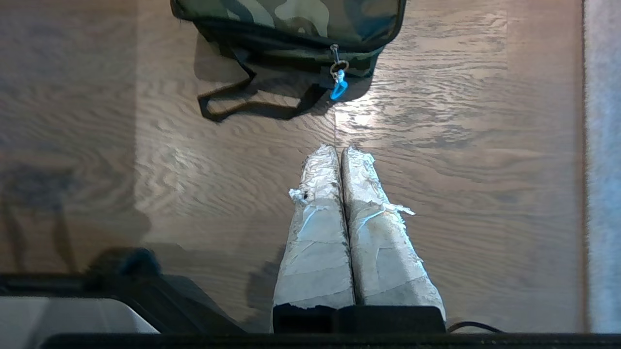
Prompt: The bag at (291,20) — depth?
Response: I'd estimate 411 millimeters.

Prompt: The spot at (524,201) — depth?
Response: 570 millimeters from the camera.

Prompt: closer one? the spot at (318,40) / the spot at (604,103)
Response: The nearer one is the spot at (318,40).

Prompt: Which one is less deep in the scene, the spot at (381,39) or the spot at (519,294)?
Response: The spot at (381,39), by the look of it.

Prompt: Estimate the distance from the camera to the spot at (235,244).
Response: I'd estimate 584 millimeters.

